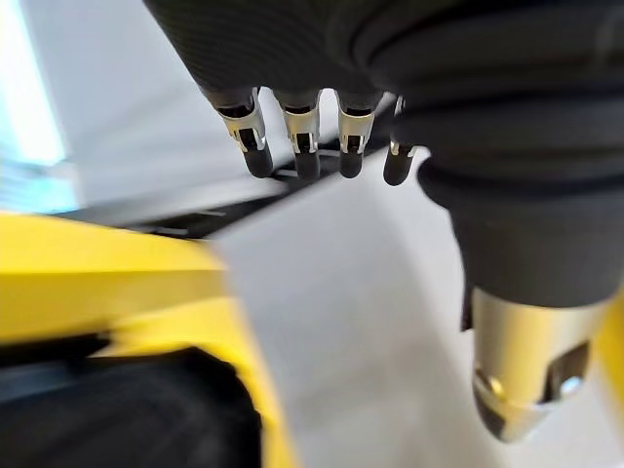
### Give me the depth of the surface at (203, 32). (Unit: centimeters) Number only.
7.3

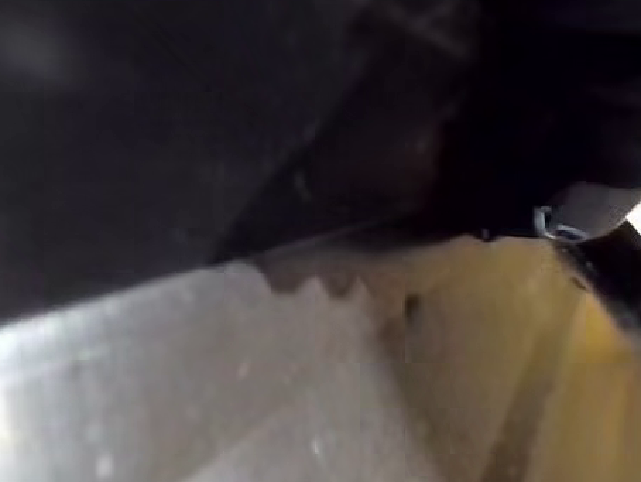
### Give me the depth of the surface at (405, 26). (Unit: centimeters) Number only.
8.0

